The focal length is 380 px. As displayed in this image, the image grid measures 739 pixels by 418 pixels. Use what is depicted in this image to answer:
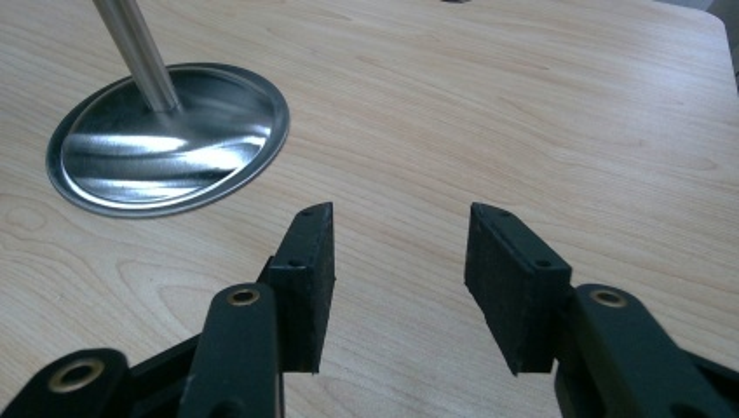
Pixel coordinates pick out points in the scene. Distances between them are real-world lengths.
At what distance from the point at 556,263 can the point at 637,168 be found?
0.213 meters

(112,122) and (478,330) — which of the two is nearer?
(478,330)

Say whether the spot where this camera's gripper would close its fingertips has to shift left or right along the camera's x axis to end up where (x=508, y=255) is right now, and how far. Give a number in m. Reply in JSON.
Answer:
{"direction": "right", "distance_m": 0.020}

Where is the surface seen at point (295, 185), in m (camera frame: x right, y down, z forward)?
(-0.042, -0.013, 0.220)

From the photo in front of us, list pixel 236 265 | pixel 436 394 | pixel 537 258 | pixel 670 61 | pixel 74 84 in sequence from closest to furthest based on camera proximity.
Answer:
pixel 537 258, pixel 436 394, pixel 236 265, pixel 74 84, pixel 670 61

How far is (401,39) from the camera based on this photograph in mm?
325

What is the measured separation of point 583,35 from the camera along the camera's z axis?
33.6 cm

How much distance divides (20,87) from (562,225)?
373 mm

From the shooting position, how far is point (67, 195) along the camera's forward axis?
209 millimetres

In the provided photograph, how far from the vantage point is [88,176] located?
21.5 cm

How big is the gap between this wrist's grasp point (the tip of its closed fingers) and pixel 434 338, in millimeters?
77

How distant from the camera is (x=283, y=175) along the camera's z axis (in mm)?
225

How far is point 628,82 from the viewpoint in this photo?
11.51 inches

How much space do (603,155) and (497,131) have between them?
6.8 cm

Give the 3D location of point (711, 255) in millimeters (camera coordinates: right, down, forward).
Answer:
(180, 24, 197)

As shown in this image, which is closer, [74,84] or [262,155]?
[262,155]

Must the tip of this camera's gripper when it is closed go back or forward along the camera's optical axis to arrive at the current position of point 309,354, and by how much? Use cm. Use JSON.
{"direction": "back", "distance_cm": 3.5}

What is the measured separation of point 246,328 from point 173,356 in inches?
0.61

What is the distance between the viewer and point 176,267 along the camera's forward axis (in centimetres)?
18.5

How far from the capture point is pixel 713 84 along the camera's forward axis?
0.964 ft

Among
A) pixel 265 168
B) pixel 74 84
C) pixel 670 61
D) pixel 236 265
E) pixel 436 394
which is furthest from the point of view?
pixel 670 61

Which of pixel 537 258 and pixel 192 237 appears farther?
pixel 192 237

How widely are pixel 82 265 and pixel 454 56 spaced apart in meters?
0.289

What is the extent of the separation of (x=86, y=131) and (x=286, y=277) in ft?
0.772

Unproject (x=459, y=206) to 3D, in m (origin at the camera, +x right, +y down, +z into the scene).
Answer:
(0.051, -0.001, 0.213)

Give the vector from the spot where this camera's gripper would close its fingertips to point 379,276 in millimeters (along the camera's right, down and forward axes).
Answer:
(-4, 26, 73)

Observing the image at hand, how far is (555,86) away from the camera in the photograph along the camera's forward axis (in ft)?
0.942
